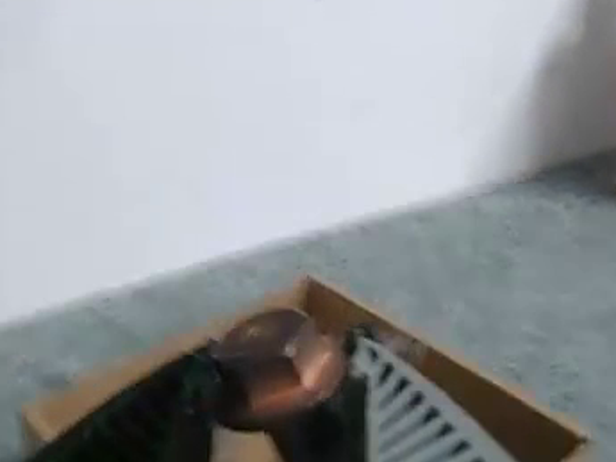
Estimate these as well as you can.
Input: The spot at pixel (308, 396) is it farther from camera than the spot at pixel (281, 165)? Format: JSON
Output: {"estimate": false}
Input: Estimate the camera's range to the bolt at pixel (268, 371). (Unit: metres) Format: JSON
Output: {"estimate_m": 0.111}
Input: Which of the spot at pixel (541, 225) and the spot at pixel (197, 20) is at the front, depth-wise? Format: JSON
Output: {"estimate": "spot at pixel (197, 20)"}
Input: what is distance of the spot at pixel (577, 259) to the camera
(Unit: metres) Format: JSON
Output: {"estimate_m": 0.512}
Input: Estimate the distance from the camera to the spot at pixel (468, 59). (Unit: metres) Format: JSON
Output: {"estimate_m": 0.568}
